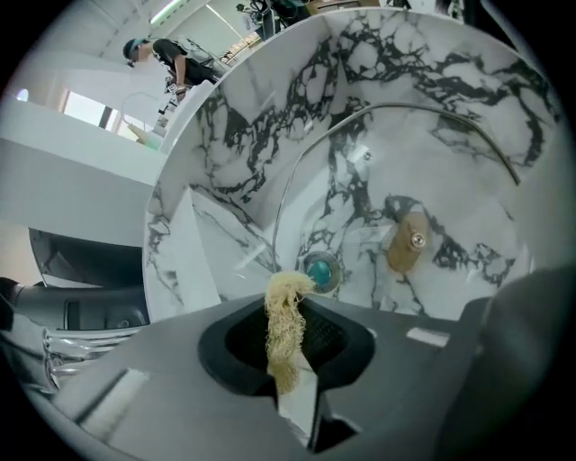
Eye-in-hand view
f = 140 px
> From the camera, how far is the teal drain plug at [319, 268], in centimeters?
It's about 19.1 cm away.
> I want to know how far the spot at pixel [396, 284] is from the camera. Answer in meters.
The depth is 0.134 m.
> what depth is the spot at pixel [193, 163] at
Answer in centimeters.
Roughly 16.3 cm.
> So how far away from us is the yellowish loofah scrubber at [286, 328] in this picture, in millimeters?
That's 88 mm.
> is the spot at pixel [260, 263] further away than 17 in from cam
nope
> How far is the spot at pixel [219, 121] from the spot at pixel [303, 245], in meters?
I get 0.214 m.
